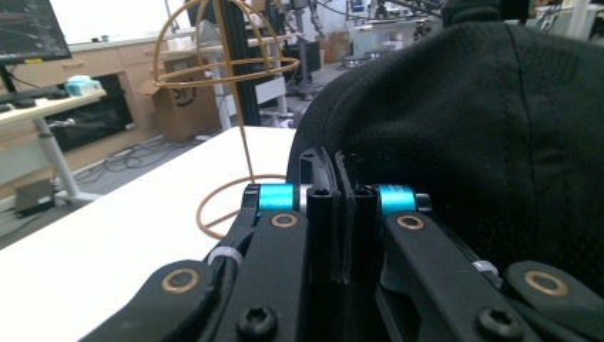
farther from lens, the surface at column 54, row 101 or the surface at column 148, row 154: The surface at column 148, row 154
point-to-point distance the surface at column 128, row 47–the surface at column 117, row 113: 1.6 feet
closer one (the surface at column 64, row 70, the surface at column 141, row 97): The surface at column 64, row 70
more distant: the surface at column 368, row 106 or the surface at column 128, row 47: The surface at column 128, row 47
